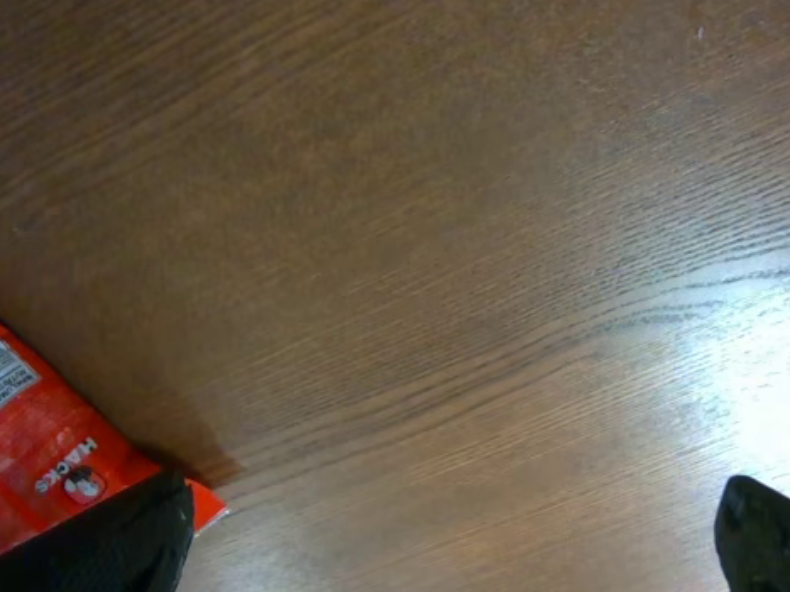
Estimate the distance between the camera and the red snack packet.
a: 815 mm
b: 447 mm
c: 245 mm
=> c
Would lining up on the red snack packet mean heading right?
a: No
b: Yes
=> a
